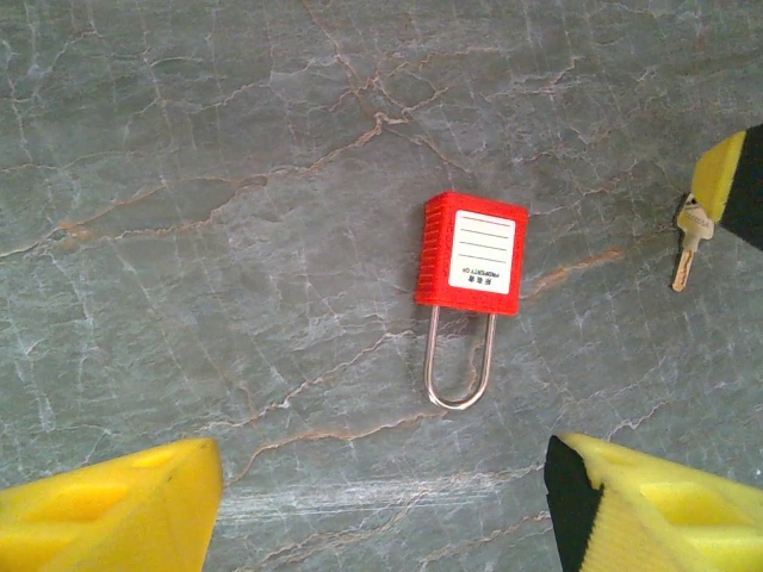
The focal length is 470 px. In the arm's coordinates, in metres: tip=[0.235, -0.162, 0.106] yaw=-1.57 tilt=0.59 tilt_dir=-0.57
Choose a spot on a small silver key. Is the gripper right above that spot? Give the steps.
Small silver key: pixel (698, 227)
Spot straight below the gripper: (300, 383)
Gap right in the picture ≈ 0.208 m
Gap up in the picture ≈ 0.070 m
Picture right, in the arm's axes = (cos(yaw), sin(yaw)) = (cos(-1.57), sin(-1.57)) = (0.001, -1.000)
Picture up, in the arm's axes = (-sin(yaw), cos(yaw)) = (1.000, 0.001)
Move = gap right × picture right + gap up × picture up = 0.208 × (0.001, -1.000) + 0.070 × (1.000, 0.001) = (0.070, -0.208) m
New position = tip + move = (0.235, -0.162) + (0.070, -0.208) = (0.305, -0.370) m
Length of the move = √(0.070² + (-0.208)²) = 0.219 m
Lined up (within 0.02 m)? 0.219 ≥ 0.02, so no
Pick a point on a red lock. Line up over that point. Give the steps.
Red lock: pixel (472, 249)
Spot straight below the gripper: (300, 383)
Gap right in the picture ≈ 0.064 m
Gap up in the picture ≈ 0.052 m
Picture right, in the arm's axes = (cos(yaw), sin(yaw)) = (cos(-1.57), sin(-1.57)) = (0.001, -1.000)
Picture up, in the arm's axes = (-sin(yaw), cos(yaw)) = (1.000, 0.001)
Move = gap right × picture right + gap up × picture up = 0.064 × (0.001, -1.000) + 0.052 × (1.000, 0.001) = (0.052, -0.064) m
New position = tip + move = (0.235, -0.162) + (0.052, -0.064) = (0.287, -0.226) m
Length of the move = √(0.052² + (-0.064)²) = 0.082 m
Lined up already (within 0.02 m)? 0.082 ≥ 0.02, so no
